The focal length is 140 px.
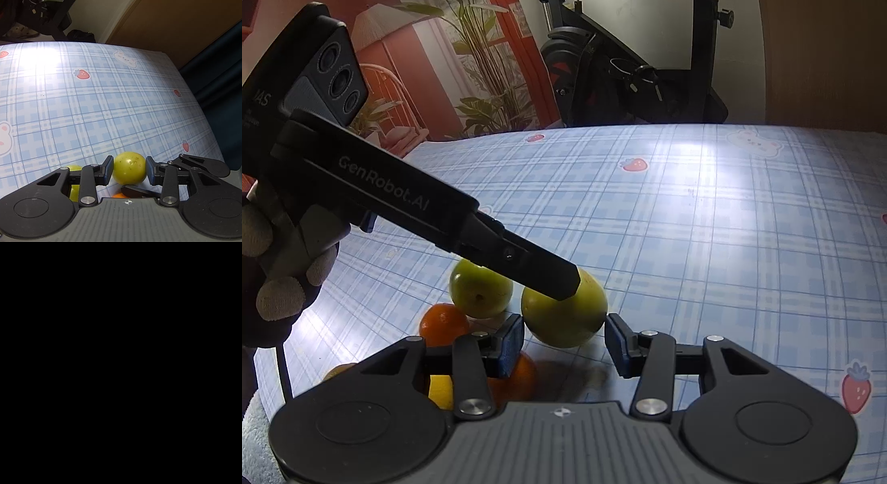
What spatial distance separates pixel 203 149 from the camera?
0.319 metres

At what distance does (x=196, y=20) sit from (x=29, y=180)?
555mm

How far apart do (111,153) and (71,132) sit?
6.3cm

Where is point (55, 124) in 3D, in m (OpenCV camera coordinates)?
(-0.088, 0.004, 0.175)

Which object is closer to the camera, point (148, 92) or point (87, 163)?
point (87, 163)

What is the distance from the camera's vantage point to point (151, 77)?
0.335m

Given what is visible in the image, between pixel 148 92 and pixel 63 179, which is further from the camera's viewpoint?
pixel 148 92

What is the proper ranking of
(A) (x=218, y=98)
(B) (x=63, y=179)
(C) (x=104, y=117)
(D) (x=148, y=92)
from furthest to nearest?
(A) (x=218, y=98)
(D) (x=148, y=92)
(C) (x=104, y=117)
(B) (x=63, y=179)

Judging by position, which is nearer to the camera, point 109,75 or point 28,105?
point 28,105

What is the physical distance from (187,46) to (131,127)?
0.402 meters

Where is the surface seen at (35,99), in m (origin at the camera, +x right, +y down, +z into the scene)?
(-0.124, -0.032, 0.173)

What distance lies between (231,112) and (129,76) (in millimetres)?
370

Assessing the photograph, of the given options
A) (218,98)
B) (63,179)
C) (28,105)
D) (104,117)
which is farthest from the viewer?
(218,98)

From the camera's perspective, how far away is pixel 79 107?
0.204 m

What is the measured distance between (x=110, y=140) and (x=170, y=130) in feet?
0.458

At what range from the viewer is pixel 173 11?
0.304 m

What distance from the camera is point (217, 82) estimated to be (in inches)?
16.17

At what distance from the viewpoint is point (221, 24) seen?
0.293 m

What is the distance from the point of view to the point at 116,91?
0.835 feet

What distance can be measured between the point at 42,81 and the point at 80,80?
68mm

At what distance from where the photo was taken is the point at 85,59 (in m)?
0.252

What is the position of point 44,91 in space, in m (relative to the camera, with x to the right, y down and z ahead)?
(-0.116, -0.045, 0.185)

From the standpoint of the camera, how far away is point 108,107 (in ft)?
0.754
